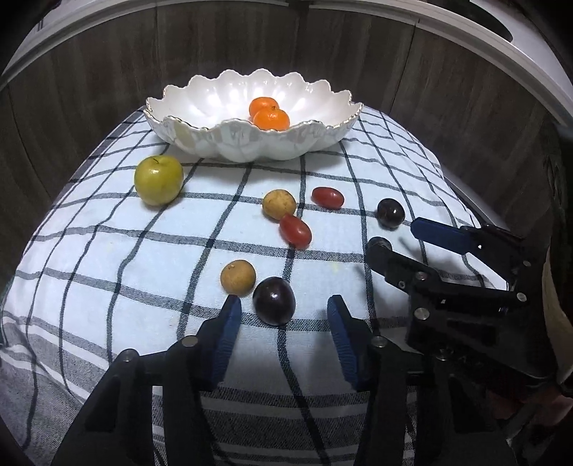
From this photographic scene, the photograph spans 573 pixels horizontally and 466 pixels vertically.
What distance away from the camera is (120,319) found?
11.7 cm

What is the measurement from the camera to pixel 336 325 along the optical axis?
0.329ft

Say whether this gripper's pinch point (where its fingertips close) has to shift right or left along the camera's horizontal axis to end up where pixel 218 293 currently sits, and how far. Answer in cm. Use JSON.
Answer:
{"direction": "left", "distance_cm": 4.4}

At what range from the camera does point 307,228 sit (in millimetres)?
165

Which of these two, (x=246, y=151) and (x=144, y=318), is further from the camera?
(x=246, y=151)

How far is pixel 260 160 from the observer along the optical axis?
8.74 inches

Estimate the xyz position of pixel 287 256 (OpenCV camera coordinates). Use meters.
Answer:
(0.003, 0.009, 0.164)

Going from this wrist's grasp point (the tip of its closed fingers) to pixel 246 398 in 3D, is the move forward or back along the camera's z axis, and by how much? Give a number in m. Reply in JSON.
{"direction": "back", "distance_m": 0.029}

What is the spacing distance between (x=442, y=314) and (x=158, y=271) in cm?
17.6

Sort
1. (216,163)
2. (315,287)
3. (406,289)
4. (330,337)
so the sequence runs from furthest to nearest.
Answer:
(216,163)
(315,287)
(330,337)
(406,289)

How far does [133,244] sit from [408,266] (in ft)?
0.66

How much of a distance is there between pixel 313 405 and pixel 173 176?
0.20 metres

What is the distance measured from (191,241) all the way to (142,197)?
0.06m

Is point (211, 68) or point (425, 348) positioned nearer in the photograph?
point (425, 348)

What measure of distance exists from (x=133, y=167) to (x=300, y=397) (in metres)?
0.29

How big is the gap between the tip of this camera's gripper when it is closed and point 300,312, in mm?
16

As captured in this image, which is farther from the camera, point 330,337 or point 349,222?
point 349,222

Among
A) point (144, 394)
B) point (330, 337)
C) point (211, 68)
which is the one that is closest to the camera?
point (144, 394)

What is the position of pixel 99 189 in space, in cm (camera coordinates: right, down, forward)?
(-22.4, -6.7, 19.0)

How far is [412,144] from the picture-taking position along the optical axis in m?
0.32

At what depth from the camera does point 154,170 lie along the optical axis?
155 mm

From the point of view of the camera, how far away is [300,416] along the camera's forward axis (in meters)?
0.10

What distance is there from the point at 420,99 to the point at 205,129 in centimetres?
50.0

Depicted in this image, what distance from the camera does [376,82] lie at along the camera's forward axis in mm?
418

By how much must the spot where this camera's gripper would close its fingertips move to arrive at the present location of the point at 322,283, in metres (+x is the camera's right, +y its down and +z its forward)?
(0.028, -0.007, 0.022)

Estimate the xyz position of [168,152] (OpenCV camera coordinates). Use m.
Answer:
(-0.149, -0.118, 0.237)

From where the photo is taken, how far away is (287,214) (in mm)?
172
